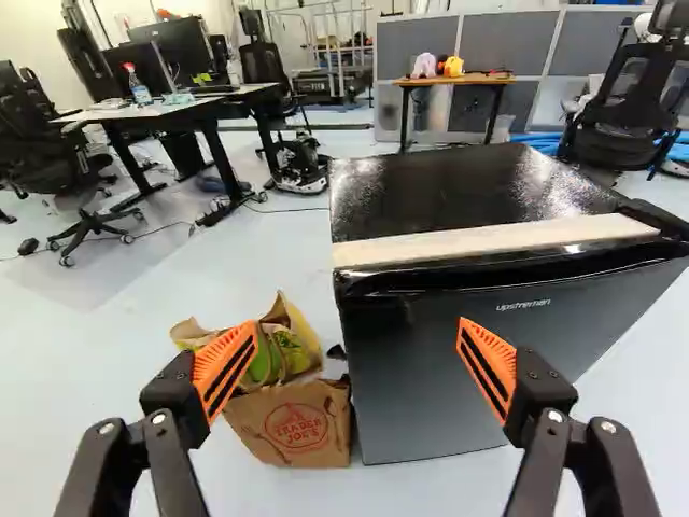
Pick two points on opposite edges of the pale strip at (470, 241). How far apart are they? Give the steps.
Physical span: about 40.0 cm
Edge pixels: (333, 257), (640, 222)
Apparent span = sqrt((640 - 333)^2 + (257 - 222)^2) = 309 px
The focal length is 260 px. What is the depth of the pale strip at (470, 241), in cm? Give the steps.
Depth = focal length * physical span / apparent span = 260 * 40.0 / 309 = 33.7 cm
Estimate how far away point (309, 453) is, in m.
0.756
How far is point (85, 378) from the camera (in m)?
1.060
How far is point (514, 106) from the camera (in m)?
2.537
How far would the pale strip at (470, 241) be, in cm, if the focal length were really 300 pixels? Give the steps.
Depth = focal length * physical span / apparent span = 300 * 40.0 / 309 = 38.8 cm
